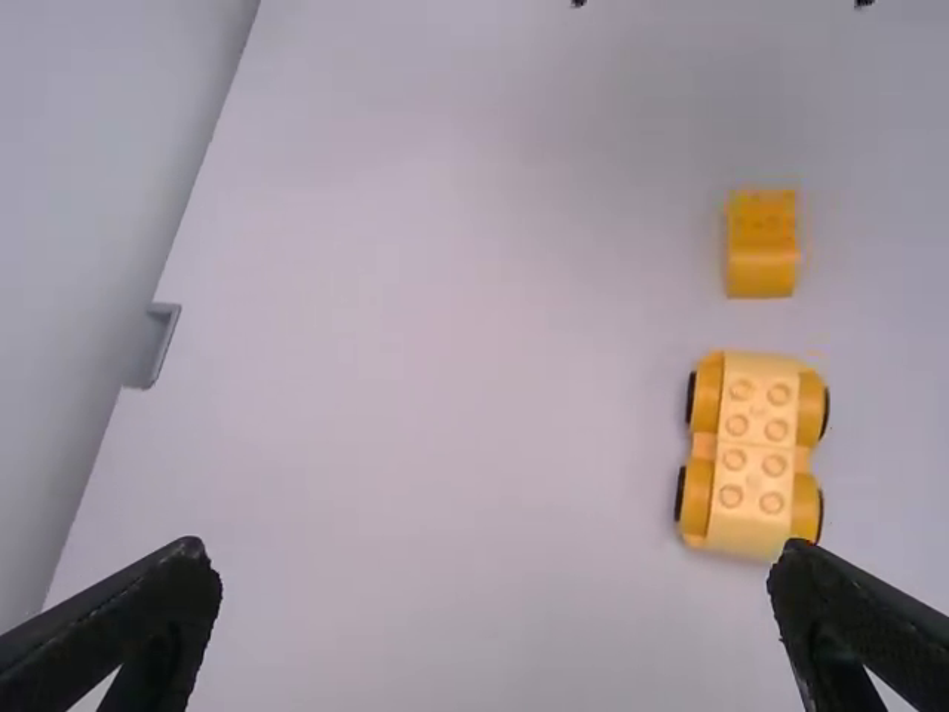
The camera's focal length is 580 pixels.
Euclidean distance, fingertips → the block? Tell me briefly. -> The block sits 26.0 cm from the gripper's fingertips.
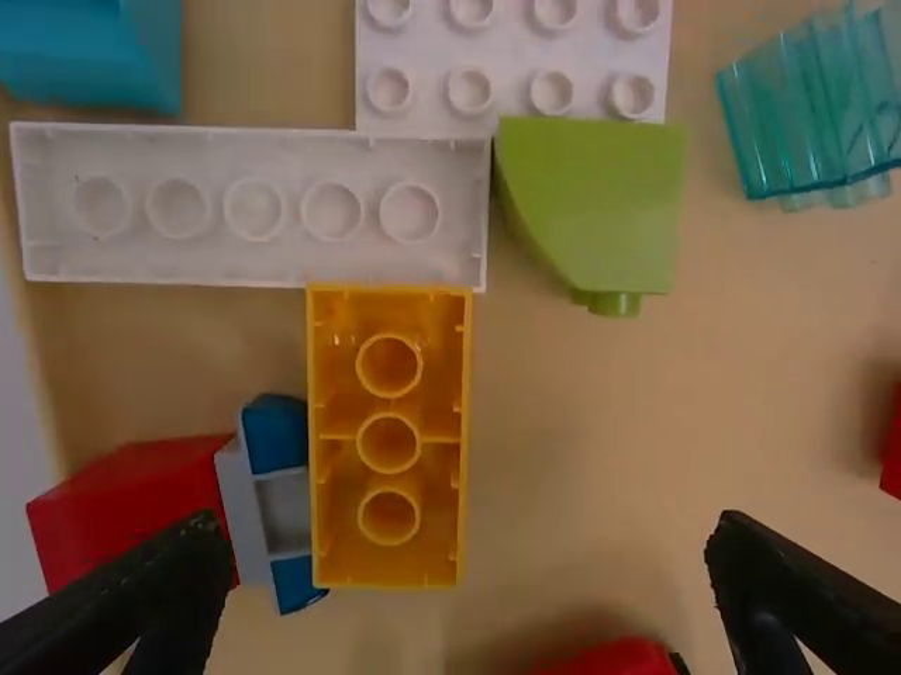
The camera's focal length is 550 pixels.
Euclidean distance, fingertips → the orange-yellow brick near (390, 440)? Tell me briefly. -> The orange-yellow brick near (390, 440) sits 3.0 cm from the gripper's fingertips.
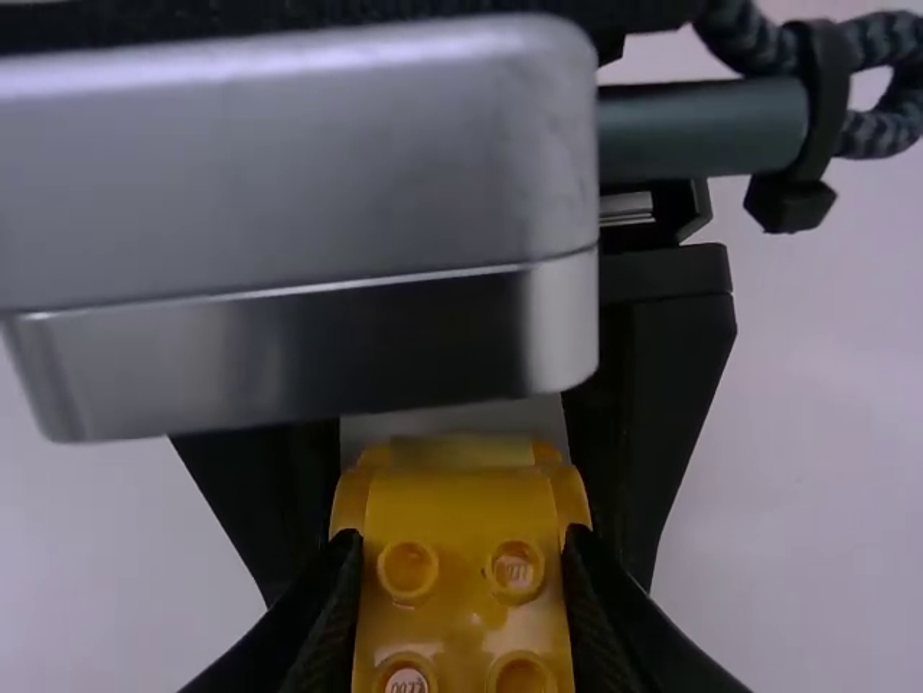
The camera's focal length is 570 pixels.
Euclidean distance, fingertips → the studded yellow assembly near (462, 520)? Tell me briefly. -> The studded yellow assembly near (462, 520) sits 0.8 cm from the gripper's fingertips.
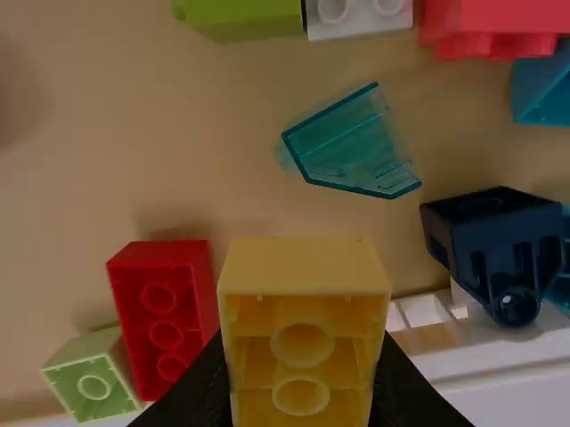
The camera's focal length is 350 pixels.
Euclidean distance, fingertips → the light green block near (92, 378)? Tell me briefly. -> The light green block near (92, 378) sits 10.7 cm from the gripper's fingertips.
